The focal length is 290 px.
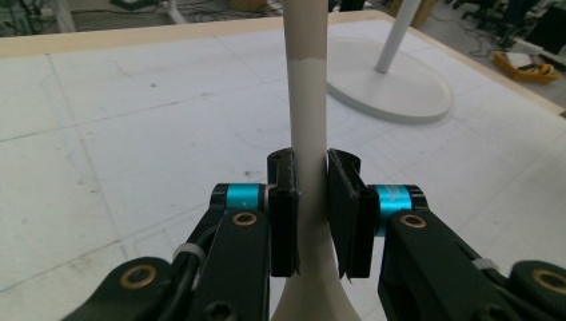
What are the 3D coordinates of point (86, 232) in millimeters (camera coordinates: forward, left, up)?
(191, 131, -47)

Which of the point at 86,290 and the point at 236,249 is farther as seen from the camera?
the point at 86,290

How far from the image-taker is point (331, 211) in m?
0.089

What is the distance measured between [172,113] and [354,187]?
255mm

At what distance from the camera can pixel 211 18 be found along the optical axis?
2.072m

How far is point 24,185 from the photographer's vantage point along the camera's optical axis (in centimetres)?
20.6

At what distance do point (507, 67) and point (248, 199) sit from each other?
9.615 ft

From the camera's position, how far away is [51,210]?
19.7 centimetres

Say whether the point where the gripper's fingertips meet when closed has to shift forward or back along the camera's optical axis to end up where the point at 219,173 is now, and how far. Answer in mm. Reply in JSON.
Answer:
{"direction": "forward", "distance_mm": 132}

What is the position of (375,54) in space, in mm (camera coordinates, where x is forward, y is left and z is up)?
(449, -144, 165)

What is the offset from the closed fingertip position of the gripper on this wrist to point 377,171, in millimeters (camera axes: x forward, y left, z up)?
(167, -81, -4)

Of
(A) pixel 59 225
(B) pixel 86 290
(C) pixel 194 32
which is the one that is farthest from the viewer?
(C) pixel 194 32

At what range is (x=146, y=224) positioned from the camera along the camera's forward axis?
20.2 centimetres

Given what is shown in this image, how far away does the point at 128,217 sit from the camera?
20.3 cm

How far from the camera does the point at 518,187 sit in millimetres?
304

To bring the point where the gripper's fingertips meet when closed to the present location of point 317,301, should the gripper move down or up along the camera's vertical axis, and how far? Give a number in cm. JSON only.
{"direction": "down", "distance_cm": 3.4}

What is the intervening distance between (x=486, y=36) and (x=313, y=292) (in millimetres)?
3801

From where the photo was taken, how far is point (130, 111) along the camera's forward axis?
27.8cm

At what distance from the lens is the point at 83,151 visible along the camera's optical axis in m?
0.235

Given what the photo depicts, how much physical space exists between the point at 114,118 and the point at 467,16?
4.174 metres

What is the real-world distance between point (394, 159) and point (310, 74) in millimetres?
231

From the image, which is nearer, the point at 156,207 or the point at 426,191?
the point at 156,207

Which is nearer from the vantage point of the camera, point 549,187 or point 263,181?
point 263,181

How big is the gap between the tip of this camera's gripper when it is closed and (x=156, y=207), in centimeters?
14.5

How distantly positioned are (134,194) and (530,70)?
9.710ft

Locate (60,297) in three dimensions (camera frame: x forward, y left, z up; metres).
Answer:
(0.163, 0.126, -0.078)

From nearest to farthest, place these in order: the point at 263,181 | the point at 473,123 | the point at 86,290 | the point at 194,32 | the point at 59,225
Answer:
1. the point at 86,290
2. the point at 59,225
3. the point at 263,181
4. the point at 473,123
5. the point at 194,32
